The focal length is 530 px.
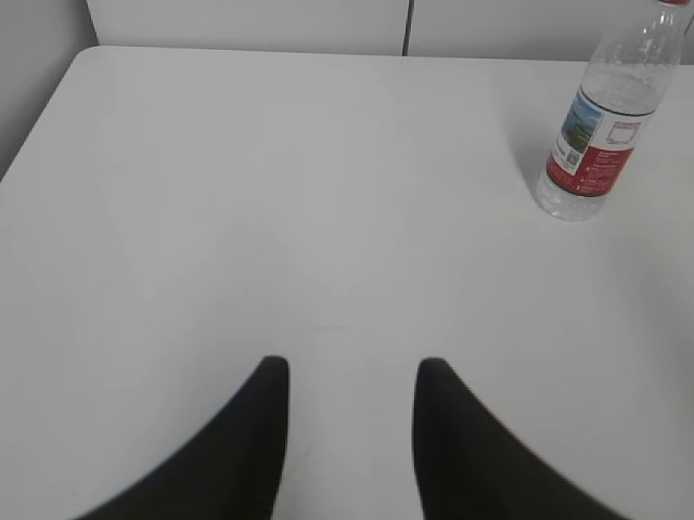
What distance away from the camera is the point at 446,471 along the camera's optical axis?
0.091 metres

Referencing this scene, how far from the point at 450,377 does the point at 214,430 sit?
47 millimetres

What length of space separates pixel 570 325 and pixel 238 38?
0.525 m

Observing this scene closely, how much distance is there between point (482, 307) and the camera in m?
0.405

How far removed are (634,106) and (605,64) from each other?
3.8cm

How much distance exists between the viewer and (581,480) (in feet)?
1.052

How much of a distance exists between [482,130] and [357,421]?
1.151 feet

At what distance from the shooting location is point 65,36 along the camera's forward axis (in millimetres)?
646

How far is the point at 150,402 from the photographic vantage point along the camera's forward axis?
1.131 ft

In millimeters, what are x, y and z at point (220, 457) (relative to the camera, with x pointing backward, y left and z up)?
(-78, 19, -31)

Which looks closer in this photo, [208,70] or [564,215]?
[564,215]

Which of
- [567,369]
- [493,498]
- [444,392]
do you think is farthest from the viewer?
[567,369]

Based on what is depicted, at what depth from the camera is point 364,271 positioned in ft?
1.397

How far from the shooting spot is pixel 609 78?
39.1cm

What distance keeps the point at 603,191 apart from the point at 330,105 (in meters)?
0.292

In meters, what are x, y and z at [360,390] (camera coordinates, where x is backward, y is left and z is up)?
(-0.355, -0.007, -0.097)

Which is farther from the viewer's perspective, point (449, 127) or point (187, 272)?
point (449, 127)

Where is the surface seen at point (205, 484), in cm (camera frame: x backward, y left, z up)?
(-7.1, 1.9, -3.2)

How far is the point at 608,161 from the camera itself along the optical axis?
0.428m

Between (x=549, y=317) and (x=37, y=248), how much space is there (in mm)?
404

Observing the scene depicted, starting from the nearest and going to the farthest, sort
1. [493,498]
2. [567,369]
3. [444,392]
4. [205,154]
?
[493,498], [444,392], [567,369], [205,154]

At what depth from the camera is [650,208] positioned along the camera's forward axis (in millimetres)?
489
